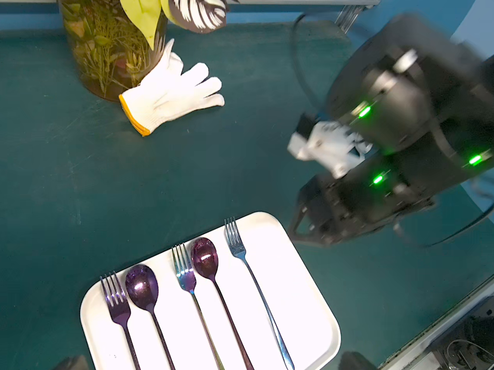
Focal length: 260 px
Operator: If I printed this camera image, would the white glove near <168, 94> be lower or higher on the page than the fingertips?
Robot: In the camera image, the white glove near <168, 94> appears higher than the fingertips.
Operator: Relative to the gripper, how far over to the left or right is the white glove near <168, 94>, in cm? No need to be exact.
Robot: The lateral move that lines the hand up with the white glove near <168, 94> is 8 cm left.
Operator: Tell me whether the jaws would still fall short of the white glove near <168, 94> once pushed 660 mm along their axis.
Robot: Nope.
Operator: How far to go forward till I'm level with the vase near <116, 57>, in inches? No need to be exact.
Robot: Measured along the approach axis, the fingertips are short of the vase near <116, 57> by 14 in.
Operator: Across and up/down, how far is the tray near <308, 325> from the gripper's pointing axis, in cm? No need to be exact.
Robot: To line the gripper up with the tray near <308, 325> in its own frame, it should move 14 cm right and 22 cm down.
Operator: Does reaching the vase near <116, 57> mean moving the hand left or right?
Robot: In the photo, the vase near <116, 57> is found to the left of the gripper.
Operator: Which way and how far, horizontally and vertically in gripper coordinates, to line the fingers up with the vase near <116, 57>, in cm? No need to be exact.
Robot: In the gripper's own frame, pointing the fingers straight at the vase near <116, 57> calls for a shift of 14 cm left and 10 cm up.
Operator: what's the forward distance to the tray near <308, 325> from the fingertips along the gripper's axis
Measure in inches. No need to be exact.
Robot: In the gripper's forward direction, the gap from the tips to the tray near <308, 325> measures 8 in.
